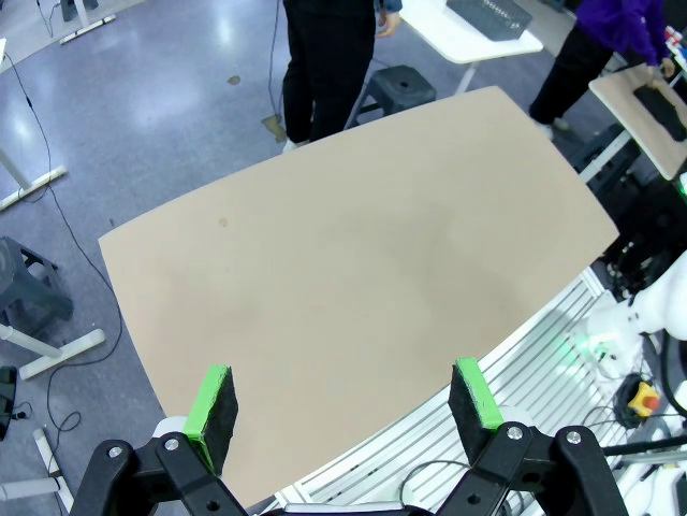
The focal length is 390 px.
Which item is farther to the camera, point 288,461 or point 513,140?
point 513,140

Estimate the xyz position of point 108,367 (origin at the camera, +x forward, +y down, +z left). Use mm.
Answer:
(1408, 427, 984)

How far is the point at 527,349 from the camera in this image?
899 mm

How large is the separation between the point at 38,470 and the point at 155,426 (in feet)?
2.172

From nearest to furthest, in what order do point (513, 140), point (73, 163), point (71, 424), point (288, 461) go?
point (288, 461) → point (513, 140) → point (71, 424) → point (73, 163)

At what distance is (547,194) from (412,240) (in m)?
0.444

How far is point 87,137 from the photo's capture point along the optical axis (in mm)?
1839

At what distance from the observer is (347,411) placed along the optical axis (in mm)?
652

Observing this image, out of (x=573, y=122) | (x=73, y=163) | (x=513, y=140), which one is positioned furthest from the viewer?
(x=573, y=122)

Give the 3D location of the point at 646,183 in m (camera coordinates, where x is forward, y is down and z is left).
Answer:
(2.321, -0.642, -2.372)

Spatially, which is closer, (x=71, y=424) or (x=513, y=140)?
(x=513, y=140)

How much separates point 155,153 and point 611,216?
2.844m

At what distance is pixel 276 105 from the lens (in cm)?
208.0

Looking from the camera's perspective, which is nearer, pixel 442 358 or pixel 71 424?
pixel 442 358

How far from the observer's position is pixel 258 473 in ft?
1.920

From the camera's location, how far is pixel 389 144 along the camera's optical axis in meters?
0.905

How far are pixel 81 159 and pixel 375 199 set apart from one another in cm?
184.6

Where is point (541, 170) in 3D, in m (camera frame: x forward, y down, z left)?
(0.964, -0.265, -0.555)

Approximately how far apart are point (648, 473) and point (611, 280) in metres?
1.472

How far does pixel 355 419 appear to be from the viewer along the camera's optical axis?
647 mm

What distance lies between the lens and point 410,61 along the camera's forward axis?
2.388 m

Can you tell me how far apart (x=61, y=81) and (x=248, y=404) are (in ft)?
8.939

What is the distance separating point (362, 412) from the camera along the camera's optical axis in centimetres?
65.4
